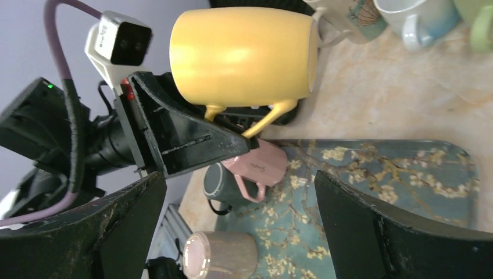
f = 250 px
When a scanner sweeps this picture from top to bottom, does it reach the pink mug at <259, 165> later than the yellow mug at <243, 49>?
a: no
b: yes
b
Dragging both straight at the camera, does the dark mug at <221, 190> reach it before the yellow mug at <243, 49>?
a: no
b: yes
a
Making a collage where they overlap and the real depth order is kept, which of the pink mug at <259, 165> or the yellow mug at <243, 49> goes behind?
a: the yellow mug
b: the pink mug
b
